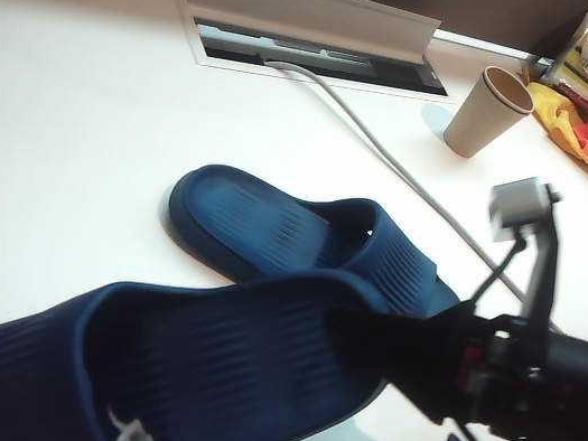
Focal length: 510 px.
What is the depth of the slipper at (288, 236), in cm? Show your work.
Physical size ≈ 23.0 cm
Endpoints: (169, 208), (435, 271)
Size in pixels = √((435 - 169)² + (271 - 208)²) = 273 px
Depth = focal length · physical size / size in pixels = 510 · 23.0 / 273 = 43.0 cm
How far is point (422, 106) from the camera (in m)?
0.706
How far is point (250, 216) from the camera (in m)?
0.425
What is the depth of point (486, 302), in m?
0.545
